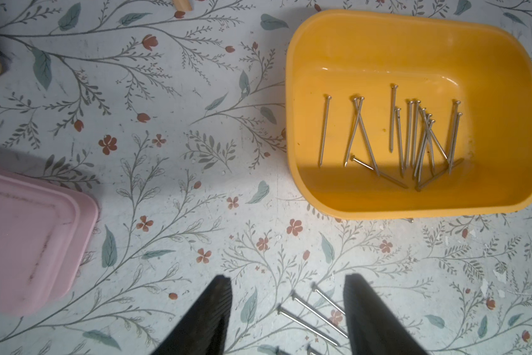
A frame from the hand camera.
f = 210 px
how far up or down should you move the gripper, in its own frame, to line up on the nail at (x=328, y=98)? Report lengths in inches. Return JSON. Count down as positive. Answer: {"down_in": -1.7}
how far ahead along the gripper direction is the nail at (x=328, y=98)
Report lengths in inches. Return JSON. Answer: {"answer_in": 7.0}
Please say if the nail at (x=328, y=98) is on the left or right of the tool. Return JSON. Answer: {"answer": "right"}
